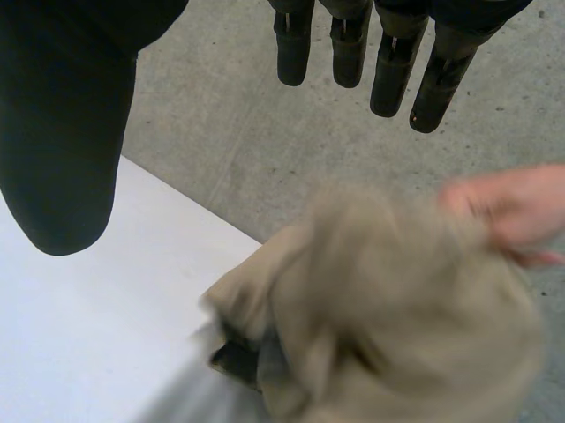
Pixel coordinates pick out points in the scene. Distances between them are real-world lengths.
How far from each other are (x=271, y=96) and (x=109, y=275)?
1.448 feet

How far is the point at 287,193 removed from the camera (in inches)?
28.27

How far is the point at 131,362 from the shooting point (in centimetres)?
38.0

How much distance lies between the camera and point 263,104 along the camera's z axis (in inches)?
27.61

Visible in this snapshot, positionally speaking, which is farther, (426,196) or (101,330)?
(426,196)

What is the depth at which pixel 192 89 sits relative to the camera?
73.8 cm

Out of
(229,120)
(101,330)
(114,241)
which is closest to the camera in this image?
(101,330)

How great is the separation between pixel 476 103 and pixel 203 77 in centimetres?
52.5

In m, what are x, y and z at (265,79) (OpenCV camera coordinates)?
(-0.028, -0.257, 0.692)

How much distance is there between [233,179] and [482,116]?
0.484 metres

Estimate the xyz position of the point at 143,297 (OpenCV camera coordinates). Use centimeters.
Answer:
(-18.3, 12.0, 46.7)

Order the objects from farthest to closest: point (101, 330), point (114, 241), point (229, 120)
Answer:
point (229, 120) → point (114, 241) → point (101, 330)

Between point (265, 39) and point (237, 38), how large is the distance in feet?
0.196

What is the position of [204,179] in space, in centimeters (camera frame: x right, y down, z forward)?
(-16.5, -6.4, 76.5)

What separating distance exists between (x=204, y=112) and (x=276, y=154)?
0.183 metres

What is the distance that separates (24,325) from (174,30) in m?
0.619

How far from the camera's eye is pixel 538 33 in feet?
1.830

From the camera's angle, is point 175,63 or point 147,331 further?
point 175,63

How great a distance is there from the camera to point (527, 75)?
571 millimetres

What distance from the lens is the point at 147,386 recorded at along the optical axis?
36.6 centimetres

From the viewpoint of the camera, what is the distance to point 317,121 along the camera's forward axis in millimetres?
677

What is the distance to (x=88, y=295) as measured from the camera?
43.2 cm

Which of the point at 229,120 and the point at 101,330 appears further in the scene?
the point at 229,120
